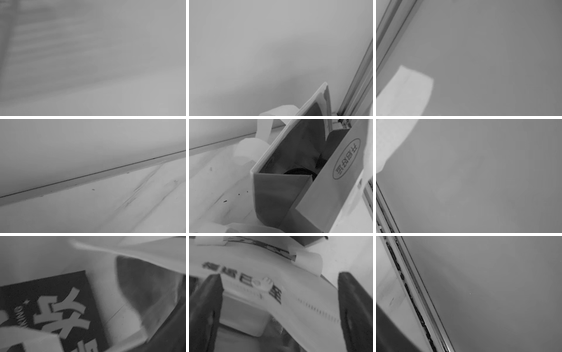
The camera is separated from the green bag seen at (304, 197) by 14.9cm.
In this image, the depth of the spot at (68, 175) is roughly 40.9cm.
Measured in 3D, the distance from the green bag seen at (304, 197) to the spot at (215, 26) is 25.4cm.
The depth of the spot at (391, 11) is 30.9cm.
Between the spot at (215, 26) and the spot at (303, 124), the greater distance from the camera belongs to the spot at (215, 26).
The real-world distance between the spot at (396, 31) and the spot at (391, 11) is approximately 3.1cm.
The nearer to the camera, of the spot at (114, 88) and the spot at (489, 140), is the spot at (489, 140).
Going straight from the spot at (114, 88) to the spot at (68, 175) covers 25.2cm.
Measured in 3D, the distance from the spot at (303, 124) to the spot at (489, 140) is 24.6cm.
